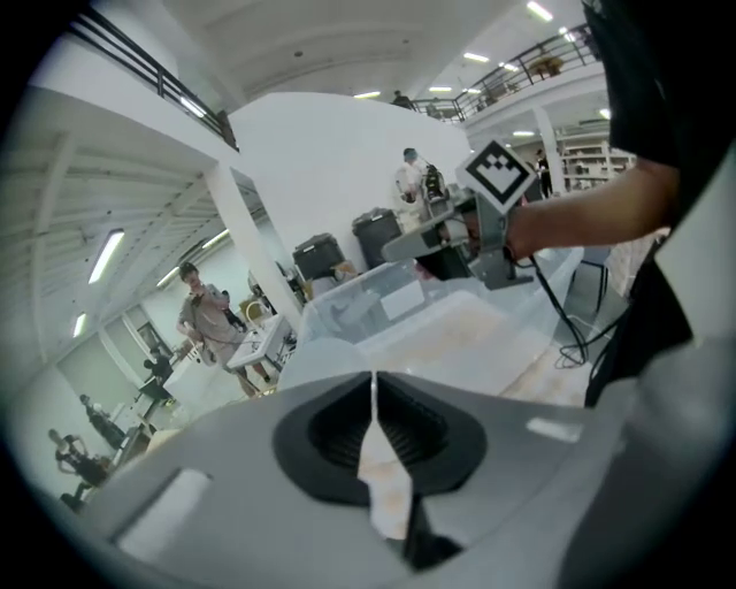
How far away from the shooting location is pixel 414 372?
19.99 inches

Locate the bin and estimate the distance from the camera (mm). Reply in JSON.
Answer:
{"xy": [460, 318], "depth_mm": 618}

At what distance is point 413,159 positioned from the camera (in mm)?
2542

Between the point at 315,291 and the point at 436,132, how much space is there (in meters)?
3.727

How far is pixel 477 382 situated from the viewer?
0.390 m

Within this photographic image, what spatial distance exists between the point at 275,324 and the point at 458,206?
6.484ft

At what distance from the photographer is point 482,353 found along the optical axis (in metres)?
0.453

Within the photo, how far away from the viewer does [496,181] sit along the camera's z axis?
0.131 metres

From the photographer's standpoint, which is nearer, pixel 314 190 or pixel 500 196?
pixel 500 196

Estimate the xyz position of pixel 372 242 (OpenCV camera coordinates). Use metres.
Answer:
(0.014, -0.580, 2.159)

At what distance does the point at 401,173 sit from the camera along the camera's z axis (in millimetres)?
2669

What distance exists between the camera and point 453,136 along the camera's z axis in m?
2.701

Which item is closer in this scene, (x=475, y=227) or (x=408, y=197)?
(x=475, y=227)

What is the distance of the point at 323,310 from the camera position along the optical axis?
55.5cm

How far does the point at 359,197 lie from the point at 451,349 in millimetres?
2770

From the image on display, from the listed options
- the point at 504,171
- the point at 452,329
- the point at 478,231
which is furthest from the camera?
the point at 452,329

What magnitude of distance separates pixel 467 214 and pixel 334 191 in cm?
286.8

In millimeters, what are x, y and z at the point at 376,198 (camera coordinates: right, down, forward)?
(97, -1514, 2742)
